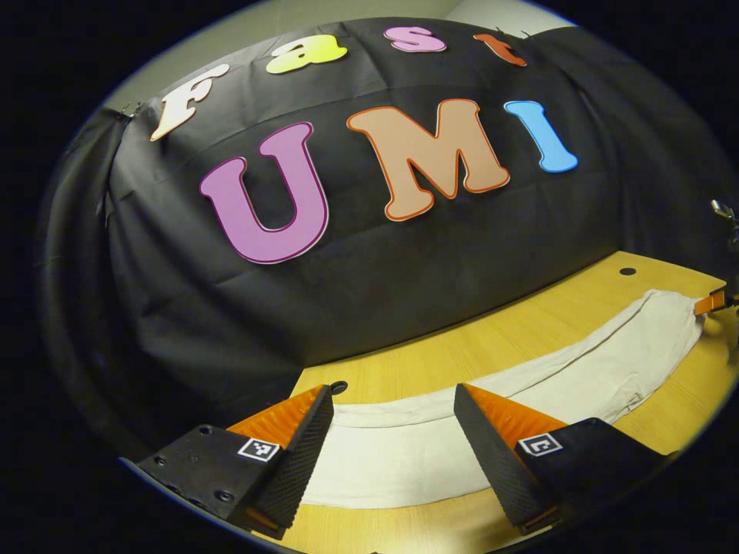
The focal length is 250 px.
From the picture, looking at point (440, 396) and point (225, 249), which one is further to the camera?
point (225, 249)

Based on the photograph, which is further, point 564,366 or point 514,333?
point 514,333

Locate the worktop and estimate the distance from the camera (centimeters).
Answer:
[486,346], 45.2 centimeters

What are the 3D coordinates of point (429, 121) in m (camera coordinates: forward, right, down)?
(0.417, 0.117, -0.378)

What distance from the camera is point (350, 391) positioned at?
1.571 feet

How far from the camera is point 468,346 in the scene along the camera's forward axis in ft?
1.583

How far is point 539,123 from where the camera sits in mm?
411

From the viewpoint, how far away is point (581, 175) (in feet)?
1.464

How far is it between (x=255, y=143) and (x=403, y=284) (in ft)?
1.592

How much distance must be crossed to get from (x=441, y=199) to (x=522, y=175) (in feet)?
0.743

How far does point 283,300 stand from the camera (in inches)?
20.55

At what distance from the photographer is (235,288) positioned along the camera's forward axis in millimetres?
502

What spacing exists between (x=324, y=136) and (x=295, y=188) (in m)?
0.136

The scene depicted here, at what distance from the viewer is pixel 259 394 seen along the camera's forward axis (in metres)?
0.573

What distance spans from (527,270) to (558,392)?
1.212 ft

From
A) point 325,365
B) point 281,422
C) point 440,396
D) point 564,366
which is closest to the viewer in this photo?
point 281,422

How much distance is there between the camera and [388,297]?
1.735 ft

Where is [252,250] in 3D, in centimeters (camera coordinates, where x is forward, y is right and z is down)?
(48.1, -24.9, -6.4)

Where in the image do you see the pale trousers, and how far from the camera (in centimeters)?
(556,384), 25.2 centimeters
